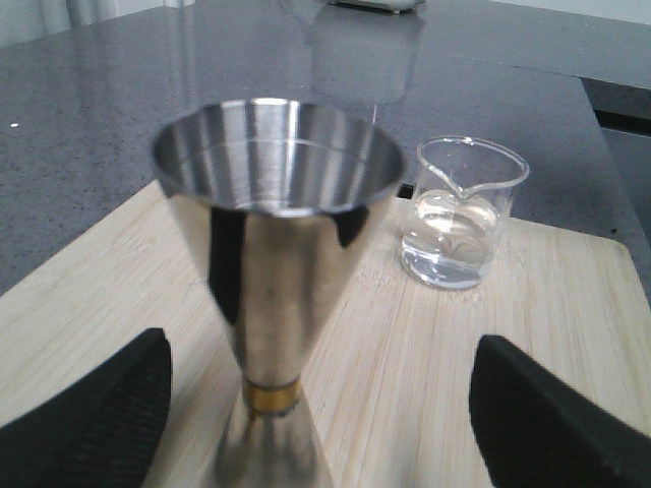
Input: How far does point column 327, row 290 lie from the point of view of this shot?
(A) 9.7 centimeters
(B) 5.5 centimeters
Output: (A) 9.7 centimeters
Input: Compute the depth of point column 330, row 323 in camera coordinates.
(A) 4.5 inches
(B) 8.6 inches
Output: (B) 8.6 inches
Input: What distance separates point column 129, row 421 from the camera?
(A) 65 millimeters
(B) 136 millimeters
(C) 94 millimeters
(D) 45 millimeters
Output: (C) 94 millimeters
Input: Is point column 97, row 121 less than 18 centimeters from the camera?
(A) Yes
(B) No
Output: (B) No
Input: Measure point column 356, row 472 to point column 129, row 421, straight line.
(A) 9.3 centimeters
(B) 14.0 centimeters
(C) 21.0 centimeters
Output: (A) 9.3 centimeters
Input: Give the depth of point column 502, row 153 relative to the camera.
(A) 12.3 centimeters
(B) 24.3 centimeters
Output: (B) 24.3 centimeters
